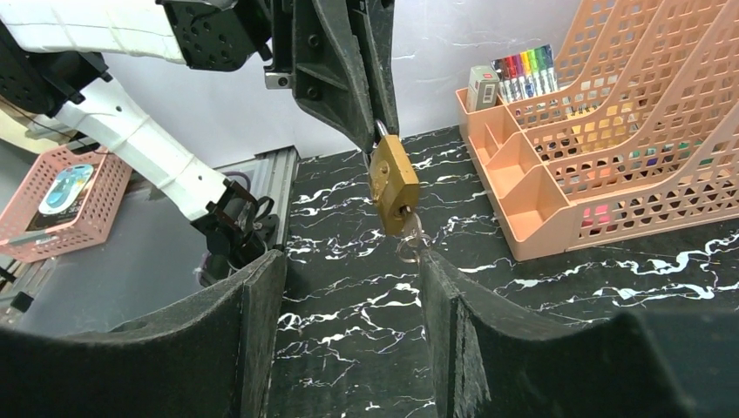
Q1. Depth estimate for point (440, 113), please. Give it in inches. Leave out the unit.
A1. 31.0

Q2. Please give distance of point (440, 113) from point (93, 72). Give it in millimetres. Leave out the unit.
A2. 589

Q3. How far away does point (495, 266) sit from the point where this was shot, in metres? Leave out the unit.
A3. 0.513

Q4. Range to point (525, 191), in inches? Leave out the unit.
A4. 20.8

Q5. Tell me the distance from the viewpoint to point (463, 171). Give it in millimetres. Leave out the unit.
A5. 657

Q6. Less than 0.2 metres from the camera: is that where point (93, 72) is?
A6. nope

